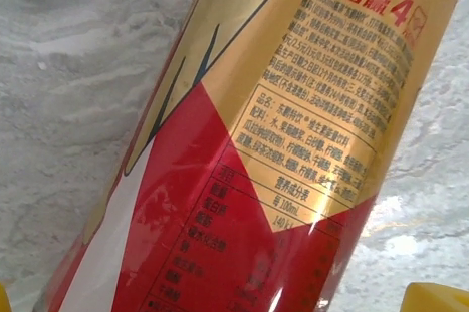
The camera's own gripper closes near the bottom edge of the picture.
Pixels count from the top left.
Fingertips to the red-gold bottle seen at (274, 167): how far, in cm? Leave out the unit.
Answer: 4
